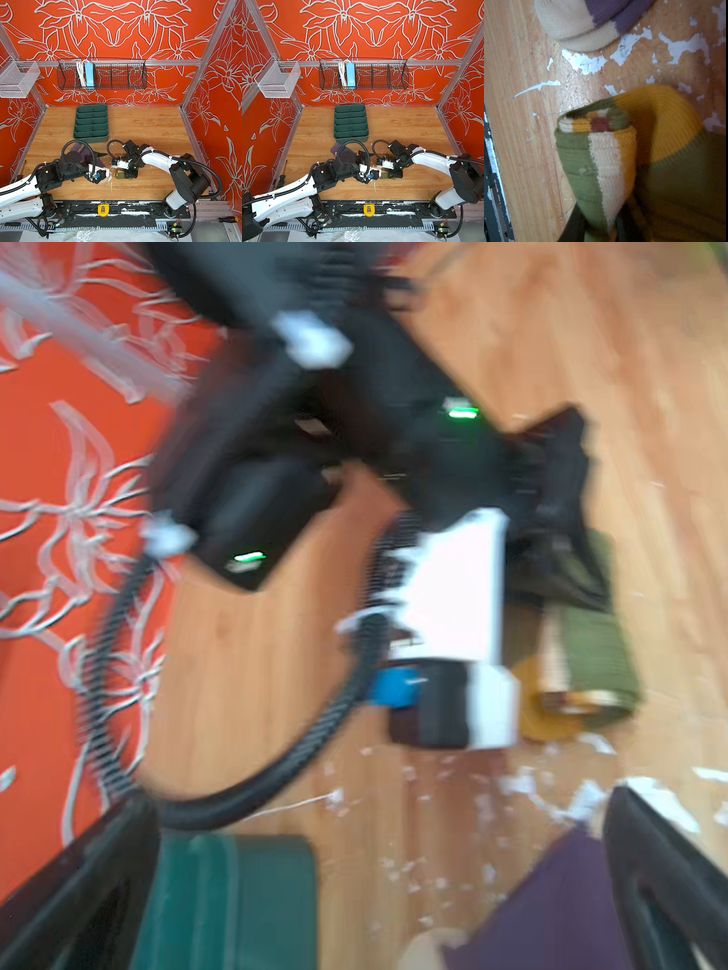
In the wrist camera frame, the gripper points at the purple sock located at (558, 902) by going down.
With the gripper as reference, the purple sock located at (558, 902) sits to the right.
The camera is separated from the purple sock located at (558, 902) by two hundred forty millimetres.
